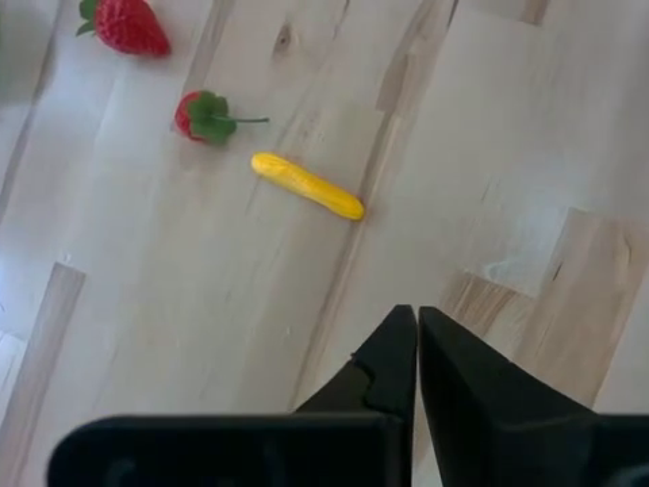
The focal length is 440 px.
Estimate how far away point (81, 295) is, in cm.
25.8
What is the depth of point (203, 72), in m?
0.247
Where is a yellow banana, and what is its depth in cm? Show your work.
Position in the image: (271, 167)
Opposite edges: (253, 157), (363, 213)
Span in the image = √((363 − 253)² + (213 − 157)²) = 123 px
True span ≈ 6.7 cm
Depth = focal length × true span ÷ span in the image = 440 × 6.7 ÷ 123 = 24.0 cm
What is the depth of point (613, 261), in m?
0.213
